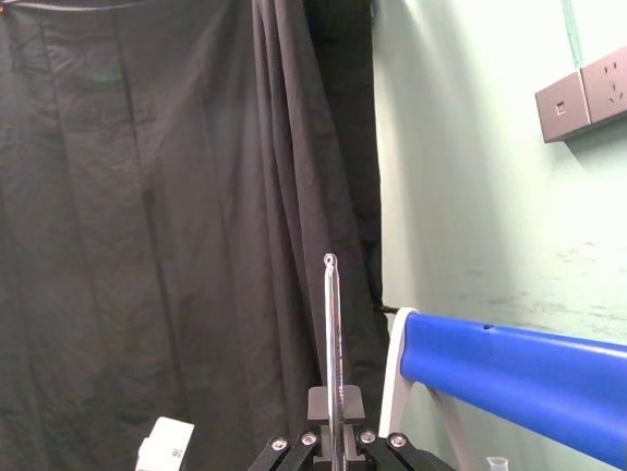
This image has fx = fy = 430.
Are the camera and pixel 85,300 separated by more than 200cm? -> nope
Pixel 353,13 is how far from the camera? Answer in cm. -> ~122cm
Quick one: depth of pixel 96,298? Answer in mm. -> ~1118mm
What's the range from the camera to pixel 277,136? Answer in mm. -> ~982mm
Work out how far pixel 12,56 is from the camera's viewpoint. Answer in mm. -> ~1154mm
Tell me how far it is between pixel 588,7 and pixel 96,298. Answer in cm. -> ~120cm
